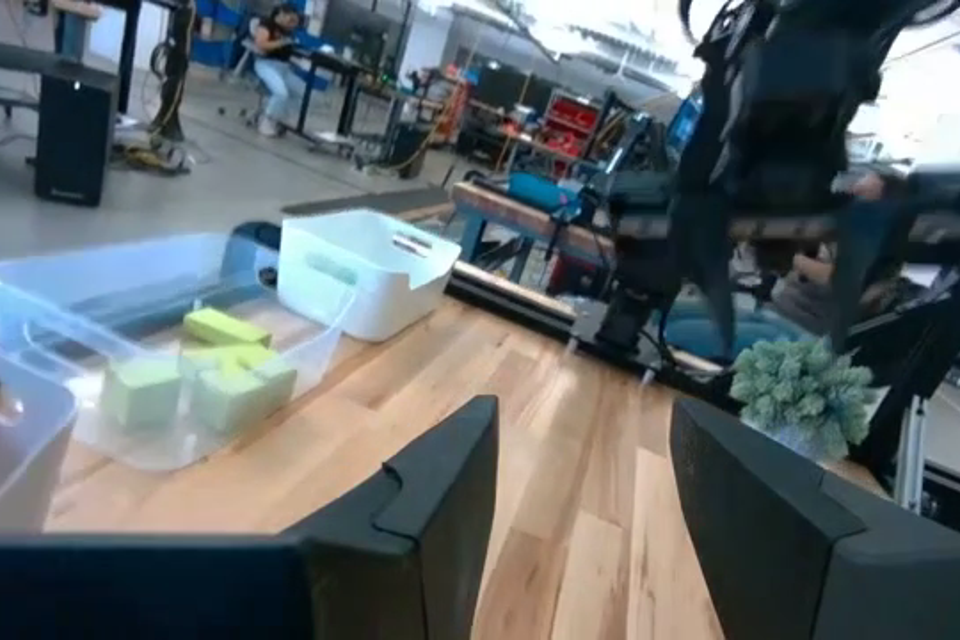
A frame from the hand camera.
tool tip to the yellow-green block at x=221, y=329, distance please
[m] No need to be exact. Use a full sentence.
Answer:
The Euclidean distance from the gripper fingertips to the yellow-green block at x=221, y=329 is 0.44 m.
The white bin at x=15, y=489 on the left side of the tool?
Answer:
Yes
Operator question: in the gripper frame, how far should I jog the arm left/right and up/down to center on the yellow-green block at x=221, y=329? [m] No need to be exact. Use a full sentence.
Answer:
The sideways and vertical offset from the gripper's axis to the yellow-green block at x=221, y=329 is 0.27 m left and 0.10 m down.
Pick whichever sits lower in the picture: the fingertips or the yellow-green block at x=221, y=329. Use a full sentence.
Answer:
In the picture, the fingertips appear lower than the yellow-green block at x=221, y=329.
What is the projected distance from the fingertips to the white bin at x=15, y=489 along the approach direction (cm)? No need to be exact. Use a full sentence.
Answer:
Ignoring sideways offset, the white bin at x=15, y=489 is ahead of the fingertips along the gripper's axis by 9 cm.
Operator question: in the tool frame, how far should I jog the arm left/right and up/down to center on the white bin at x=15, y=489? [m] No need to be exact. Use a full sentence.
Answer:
In the tool frame, pointing the fingers straight at the white bin at x=15, y=489 calls for a shift of 0.21 m left and 0.08 m down.
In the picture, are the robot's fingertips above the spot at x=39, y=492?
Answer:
Yes.
